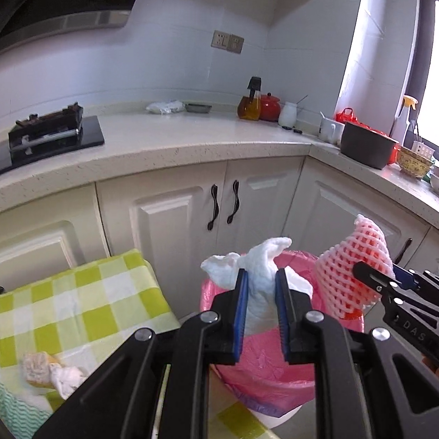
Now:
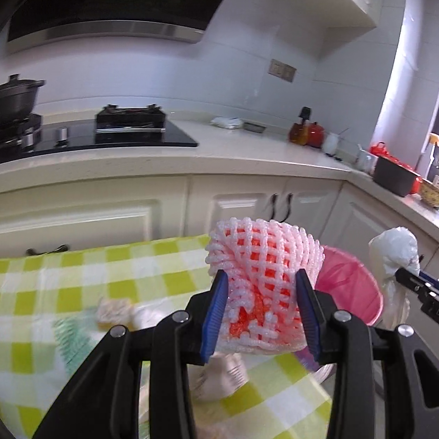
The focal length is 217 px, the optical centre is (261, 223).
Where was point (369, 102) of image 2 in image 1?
[330, 65]
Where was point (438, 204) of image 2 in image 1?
[421, 174]
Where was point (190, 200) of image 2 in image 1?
[104, 212]
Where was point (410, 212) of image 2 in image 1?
[391, 188]
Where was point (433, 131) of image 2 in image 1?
[407, 93]
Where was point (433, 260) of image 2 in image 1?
[424, 245]
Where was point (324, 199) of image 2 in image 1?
[283, 181]
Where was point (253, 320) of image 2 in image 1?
out of view
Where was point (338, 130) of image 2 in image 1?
[296, 98]
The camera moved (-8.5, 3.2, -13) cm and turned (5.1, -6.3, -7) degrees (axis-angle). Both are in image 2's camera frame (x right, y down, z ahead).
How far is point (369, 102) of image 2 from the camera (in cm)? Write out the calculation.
In image 1: (330, 65)
Lens distortion: too large to triangulate
Depth ≈ 84.6 cm
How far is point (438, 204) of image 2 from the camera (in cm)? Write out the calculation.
In image 1: (421, 174)
Lens distortion: too large to triangulate
Depth ≈ 69.2 cm
